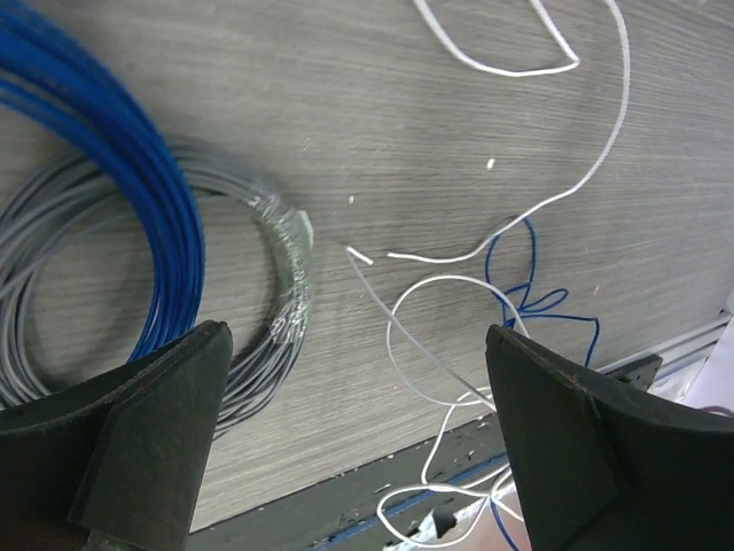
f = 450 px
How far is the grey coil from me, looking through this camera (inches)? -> 4.7 in.
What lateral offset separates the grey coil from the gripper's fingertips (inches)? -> Left: 3.3 in.
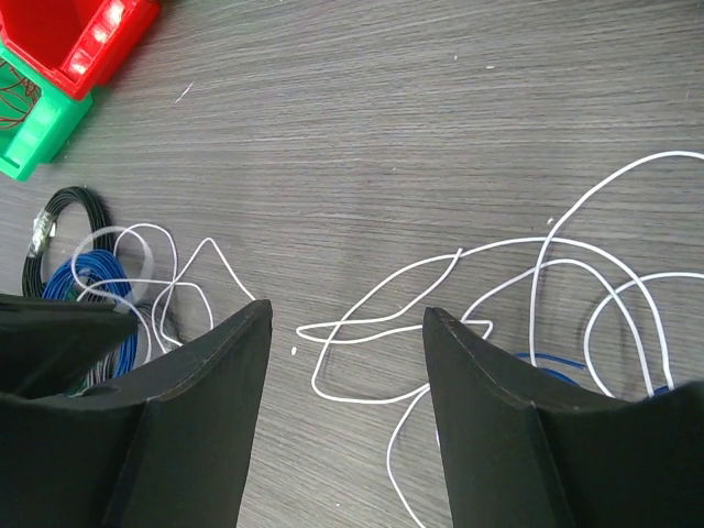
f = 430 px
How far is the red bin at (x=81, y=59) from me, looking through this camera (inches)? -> 14.8 in.
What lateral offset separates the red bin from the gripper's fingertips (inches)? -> Left: 9.4 in.
